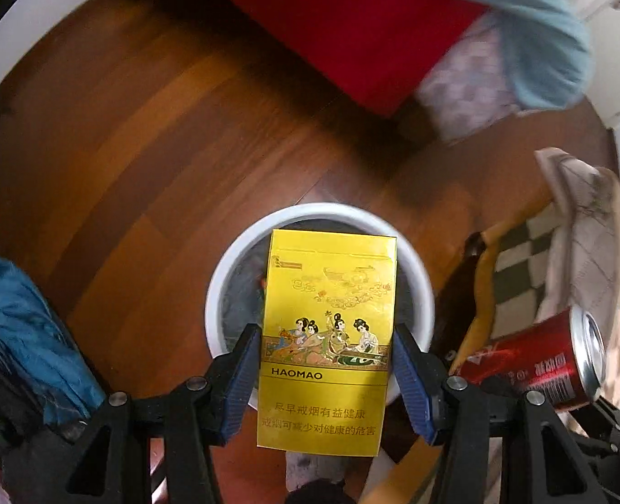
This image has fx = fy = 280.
(1) Find a white round bin. Give the pixel, then the depth in cm.
Solution: column 231, row 266, 27.3 cm
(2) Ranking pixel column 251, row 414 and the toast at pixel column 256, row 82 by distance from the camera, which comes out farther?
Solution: Not in the image.
(3) Pixel column 370, row 175 is further than pixel column 428, row 435 by how much?
Solution: 55.8 cm.
